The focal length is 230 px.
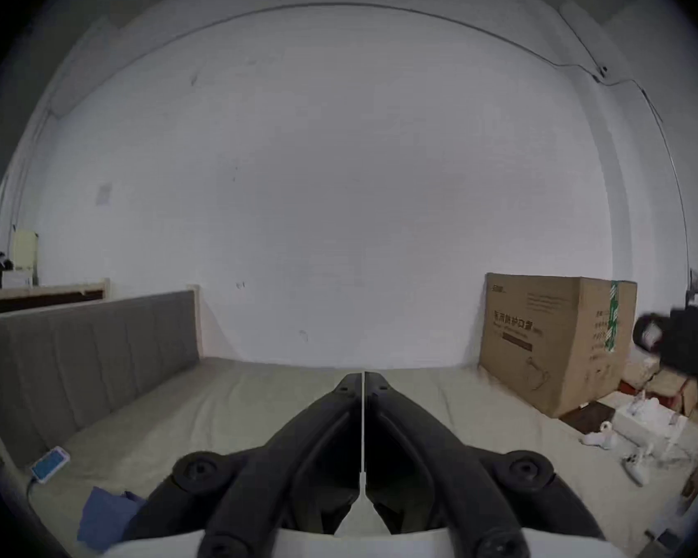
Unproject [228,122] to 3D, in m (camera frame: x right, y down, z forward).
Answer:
(-0.719, -0.911, 1.056)

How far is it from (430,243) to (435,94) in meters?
0.920

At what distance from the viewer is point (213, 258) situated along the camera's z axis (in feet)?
3.571

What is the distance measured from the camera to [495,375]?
91.7 cm

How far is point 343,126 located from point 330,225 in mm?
547

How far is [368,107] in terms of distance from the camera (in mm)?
1045

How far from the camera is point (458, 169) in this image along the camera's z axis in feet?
3.469

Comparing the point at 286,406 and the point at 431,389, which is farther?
the point at 431,389

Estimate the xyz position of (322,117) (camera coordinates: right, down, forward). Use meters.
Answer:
(-0.151, -0.859, 1.053)

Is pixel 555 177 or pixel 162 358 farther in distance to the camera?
pixel 555 177

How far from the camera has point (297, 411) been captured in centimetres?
69.6

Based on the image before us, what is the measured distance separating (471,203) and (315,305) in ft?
3.113

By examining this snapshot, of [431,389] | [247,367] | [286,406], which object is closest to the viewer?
[286,406]

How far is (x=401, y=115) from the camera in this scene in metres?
1.045

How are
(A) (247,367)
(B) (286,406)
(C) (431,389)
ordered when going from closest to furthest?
1. (B) (286,406)
2. (C) (431,389)
3. (A) (247,367)

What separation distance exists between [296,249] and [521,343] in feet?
3.578

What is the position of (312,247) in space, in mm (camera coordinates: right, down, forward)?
(-172, -150, 1085)

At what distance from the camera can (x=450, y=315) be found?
1.096 meters

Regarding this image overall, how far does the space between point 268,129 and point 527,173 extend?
4.999ft

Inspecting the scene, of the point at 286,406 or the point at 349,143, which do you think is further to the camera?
the point at 349,143

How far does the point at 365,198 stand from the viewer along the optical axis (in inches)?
42.28

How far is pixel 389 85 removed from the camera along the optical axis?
1033mm

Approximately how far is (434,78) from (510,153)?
652 millimetres
